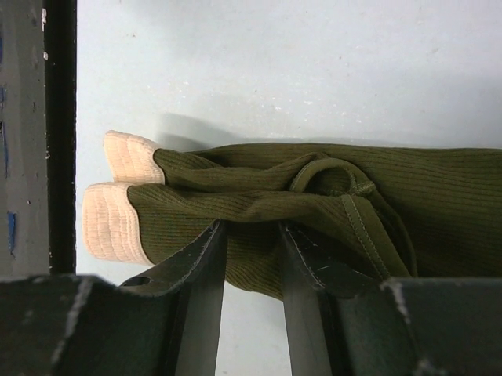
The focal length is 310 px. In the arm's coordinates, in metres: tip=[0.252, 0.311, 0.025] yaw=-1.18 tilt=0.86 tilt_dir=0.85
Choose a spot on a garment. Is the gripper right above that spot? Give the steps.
Garment: pixel (400, 211)
Going straight down, the gripper lands at: (252, 224)
Gap right in the picture: about 0.065 m
Gap up in the picture: about 0.011 m
Picture right, in the arm's axes = (cos(yaw), sin(yaw)) = (cos(-1.18), sin(-1.18)) = (0.381, -0.925)
Picture up, in the arm's axes = (-sin(yaw), cos(yaw)) = (0.925, 0.381)
Move = gap right * picture right + gap up * picture up = 0.065 * (0.381, -0.925) + 0.011 * (0.925, 0.381) = (0.035, -0.056) m
Goal = tip + move = (0.252, 0.311) + (0.035, -0.056) = (0.287, 0.255) m
Length of the move = sqrt(0.035^2 + (-0.056)^2) = 0.066 m
Lined up (within 0.02 m)? 0.066 >= 0.02, so no
